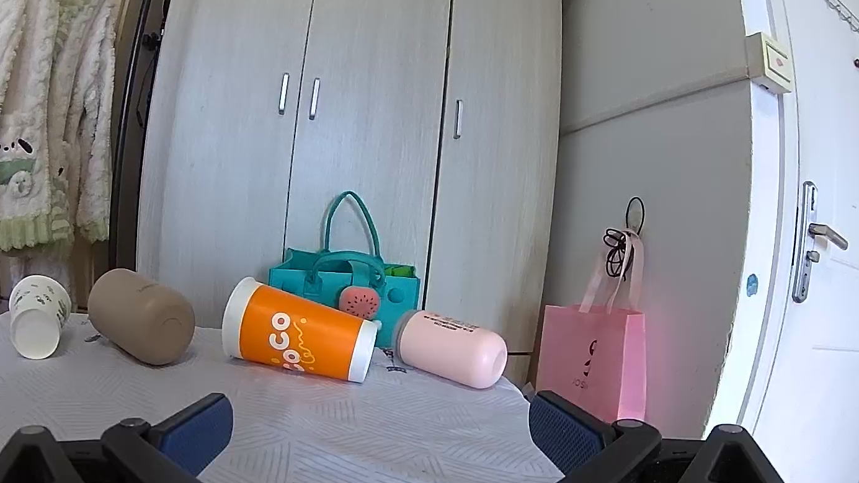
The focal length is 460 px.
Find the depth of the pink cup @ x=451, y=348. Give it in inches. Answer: From the lens, the pink cup @ x=451, y=348 is about 17.6 inches away.
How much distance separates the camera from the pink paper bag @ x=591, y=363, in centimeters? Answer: Looking through the camera, the pink paper bag @ x=591, y=363 is about 87.1 centimeters away.
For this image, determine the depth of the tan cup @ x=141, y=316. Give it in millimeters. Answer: From the lens, the tan cup @ x=141, y=316 is about 368 millimeters away.
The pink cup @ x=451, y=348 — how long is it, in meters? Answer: A ruler laid along the pink cup @ x=451, y=348 would read about 0.118 meters.
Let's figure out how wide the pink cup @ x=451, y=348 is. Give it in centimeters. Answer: A gripper closing on the pink cup @ x=451, y=348 needs an opening of about 5.9 centimeters.
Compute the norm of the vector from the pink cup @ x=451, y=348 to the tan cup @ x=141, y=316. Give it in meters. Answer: A string stretched from the pink cup @ x=451, y=348 to the tan cup @ x=141, y=316 would measure 0.292 meters.
